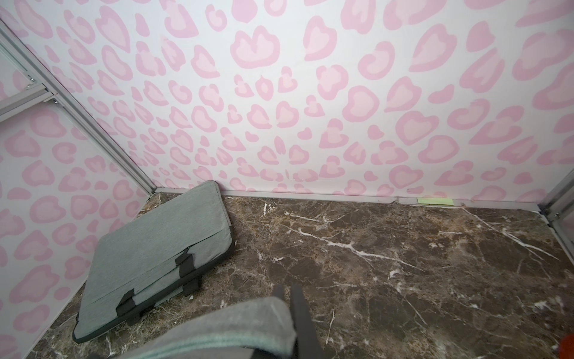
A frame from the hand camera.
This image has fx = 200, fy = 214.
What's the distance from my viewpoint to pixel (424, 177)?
approximately 48.6 centimetres
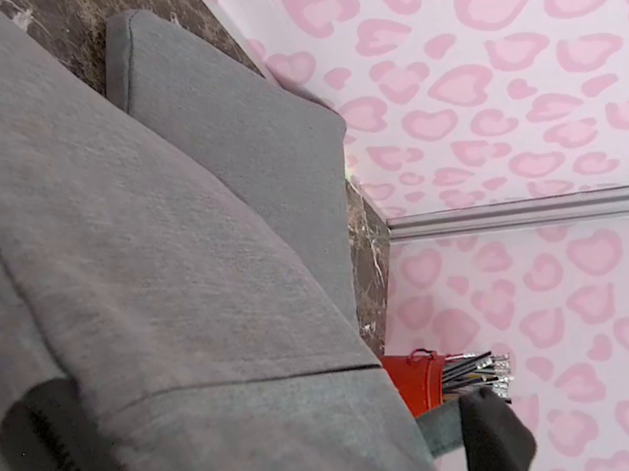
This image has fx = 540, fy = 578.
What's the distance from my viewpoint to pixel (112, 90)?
approximately 40.7 centimetres
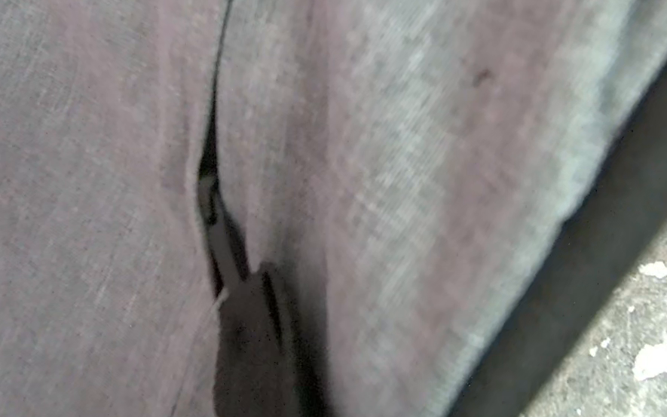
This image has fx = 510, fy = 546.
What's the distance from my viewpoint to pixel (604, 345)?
approximately 24.3 centimetres
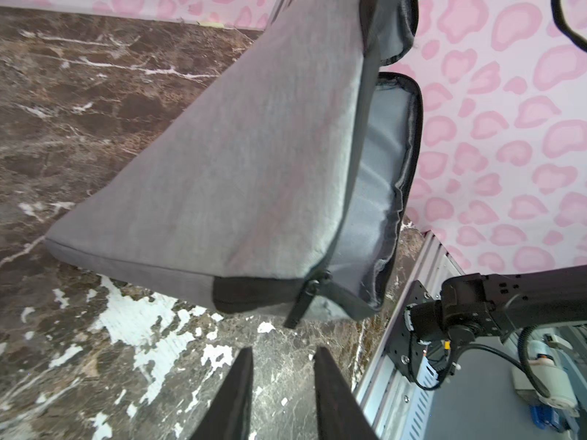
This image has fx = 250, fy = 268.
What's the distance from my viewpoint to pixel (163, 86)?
approximately 41.2 centimetres
